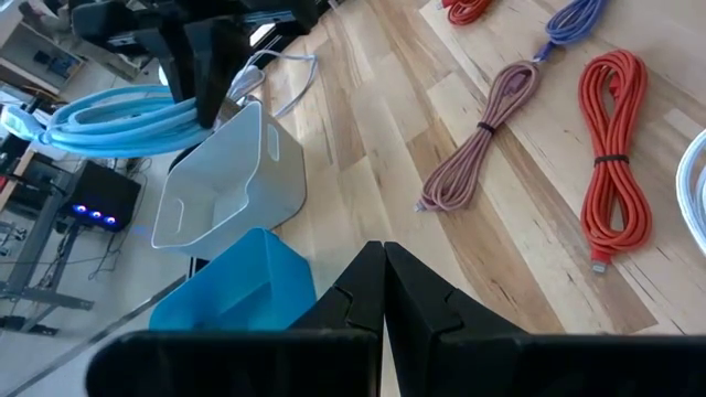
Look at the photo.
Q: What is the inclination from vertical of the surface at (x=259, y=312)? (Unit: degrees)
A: 86°
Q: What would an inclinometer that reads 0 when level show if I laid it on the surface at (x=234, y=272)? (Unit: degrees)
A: 85°
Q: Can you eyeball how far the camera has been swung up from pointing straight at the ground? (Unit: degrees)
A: 48°
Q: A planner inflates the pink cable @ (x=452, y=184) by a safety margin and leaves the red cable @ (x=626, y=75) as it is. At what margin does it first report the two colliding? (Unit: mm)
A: 36 millimetres
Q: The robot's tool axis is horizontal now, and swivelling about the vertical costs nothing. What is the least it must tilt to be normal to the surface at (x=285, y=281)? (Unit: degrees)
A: 7°
